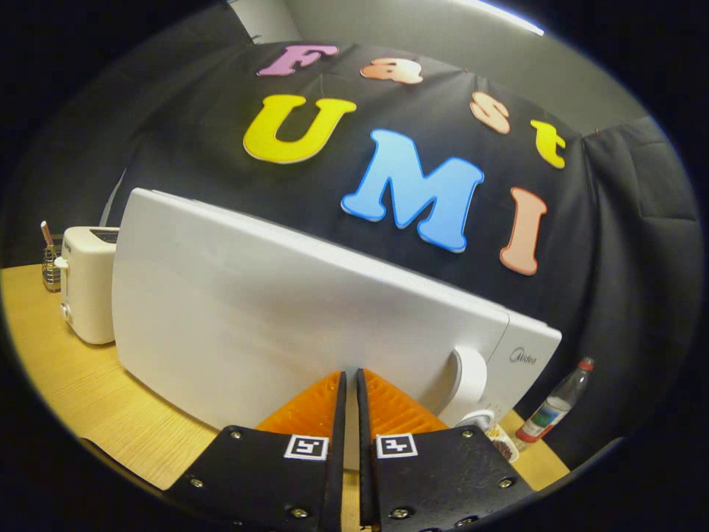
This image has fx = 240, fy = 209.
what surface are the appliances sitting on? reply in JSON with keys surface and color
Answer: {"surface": "table", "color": "light wood"}
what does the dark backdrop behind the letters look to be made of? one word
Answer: fabric
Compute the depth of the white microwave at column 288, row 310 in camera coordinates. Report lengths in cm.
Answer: 12.5 centimeters
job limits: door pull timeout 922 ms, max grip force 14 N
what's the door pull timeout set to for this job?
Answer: 922 ms
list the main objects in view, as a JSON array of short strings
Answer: ["microwave", "toaster", "bottle", "wall letters", "gripper fingers"]
